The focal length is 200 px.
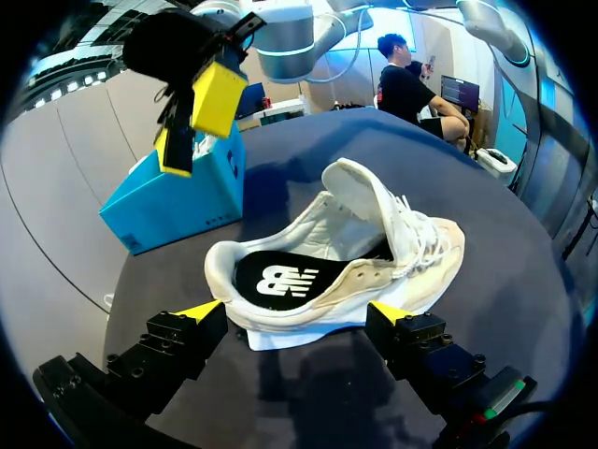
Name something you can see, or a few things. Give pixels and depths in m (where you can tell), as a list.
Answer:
- tongue (365, 201)
- insole (277, 280): 0.172 m

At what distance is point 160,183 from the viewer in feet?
0.86

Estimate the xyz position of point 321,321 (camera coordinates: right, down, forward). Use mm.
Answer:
(19, 69, 136)

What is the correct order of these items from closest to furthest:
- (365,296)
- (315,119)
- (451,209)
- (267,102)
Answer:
(365,296) < (451,209) < (315,119) < (267,102)

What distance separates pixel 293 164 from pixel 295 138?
19.0cm

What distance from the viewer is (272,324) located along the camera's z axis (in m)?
0.14

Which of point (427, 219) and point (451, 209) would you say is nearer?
point (427, 219)

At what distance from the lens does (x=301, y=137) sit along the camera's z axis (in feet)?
2.01

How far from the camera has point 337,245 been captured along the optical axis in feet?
0.65

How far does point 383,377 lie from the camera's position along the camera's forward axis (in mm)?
143

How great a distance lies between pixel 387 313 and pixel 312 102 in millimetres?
2336

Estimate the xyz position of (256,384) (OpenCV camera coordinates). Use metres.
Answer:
(-0.043, 0.166, 0.160)

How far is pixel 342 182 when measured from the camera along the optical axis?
5.42 inches

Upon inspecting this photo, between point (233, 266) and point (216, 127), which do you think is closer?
point (216, 127)

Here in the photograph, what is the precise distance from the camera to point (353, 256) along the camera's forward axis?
8.11 inches

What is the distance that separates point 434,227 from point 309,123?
71.3 cm

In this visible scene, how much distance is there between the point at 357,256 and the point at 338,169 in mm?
113

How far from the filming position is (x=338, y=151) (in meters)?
0.49
